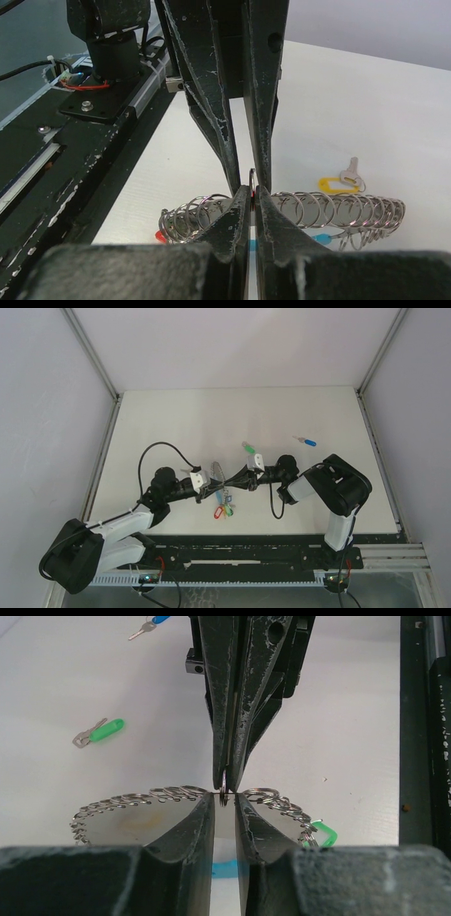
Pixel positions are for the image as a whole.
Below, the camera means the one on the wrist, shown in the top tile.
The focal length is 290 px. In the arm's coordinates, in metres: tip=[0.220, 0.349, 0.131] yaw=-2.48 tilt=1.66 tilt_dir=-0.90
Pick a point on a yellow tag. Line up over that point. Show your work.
Yellow tag: at (338, 183)
Spot straight below the gripper: (238, 284)
Offset right in the picture ≈ 0.114 m
Offset up in the picture ≈ 0.118 m
Picture right, in the arm's axes = (cos(yaw), sin(yaw)) = (cos(-2.48), sin(-2.48)) = (-0.789, -0.614)
Picture up, in the arm's axes = (-sin(yaw), cos(yaw)) = (0.614, -0.789)
Move = offset right * picture right + offset up * picture up = 0.114 * (-0.789, -0.614) + 0.118 * (0.614, -0.789) = (-0.017, -0.163) m
Target = tip + move = (0.220, 0.349) + (-0.017, -0.163) = (0.203, 0.186) m
Length of the move = sqrt((-0.017)^2 + (-0.163)^2) = 0.164 m
Lined up already (within 0.02 m)? 0.164 >= 0.02, so no
